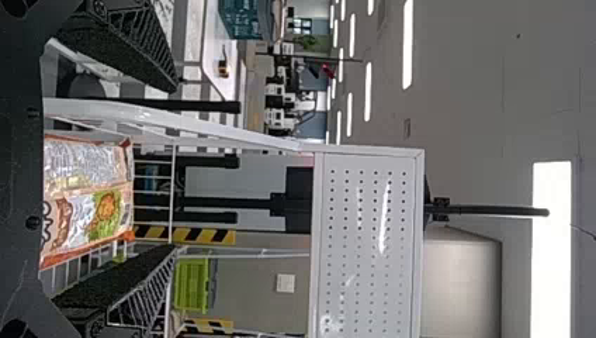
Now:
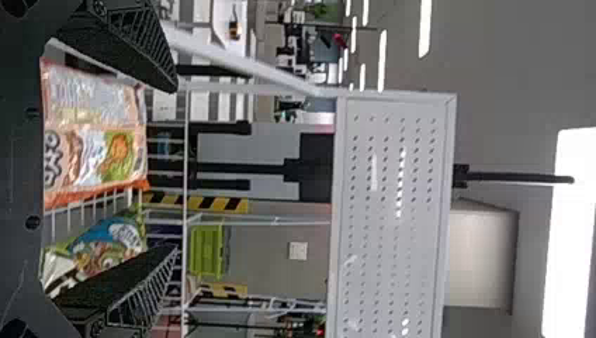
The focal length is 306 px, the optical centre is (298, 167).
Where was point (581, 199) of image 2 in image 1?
[560, 230]
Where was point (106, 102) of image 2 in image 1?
[96, 165]
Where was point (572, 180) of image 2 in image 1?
[547, 213]
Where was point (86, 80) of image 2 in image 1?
[78, 148]
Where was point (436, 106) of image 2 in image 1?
[406, 160]
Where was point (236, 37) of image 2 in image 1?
[225, 75]
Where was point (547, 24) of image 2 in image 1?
[517, 64]
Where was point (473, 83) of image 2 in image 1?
[453, 115]
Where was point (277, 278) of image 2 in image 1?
[264, 311]
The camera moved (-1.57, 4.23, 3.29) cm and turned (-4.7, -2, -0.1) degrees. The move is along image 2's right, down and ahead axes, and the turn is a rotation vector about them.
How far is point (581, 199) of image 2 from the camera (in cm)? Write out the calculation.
In image 1: (560, 230)
Lens distortion: small
With the camera's turn undone = (560, 230) rotated by (4.7, 2, 0.1) degrees = (575, 206)
Shift in y = 206 - 199 = 7 px, too small to triangulate
Depth by eye ≈ 160.6 cm
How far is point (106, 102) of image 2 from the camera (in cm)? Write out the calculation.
In image 1: (96, 165)
Lens distortion: small
With the camera's turn undone = (96, 165) rotated by (4.7, 2, 0.1) degrees = (110, 140)
Shift in y = 140 - 102 = 38 px
Pixels from centre = 140 - 167 = -27 px
Depth = (focal length * move down - pixels from centre * move ahead) / shift = (306 * 4.23 - (-27) * 3.29) / 38 = (1294.38 - (-88.83)) / 38 = 1383.21 / 38 = 36.4 cm
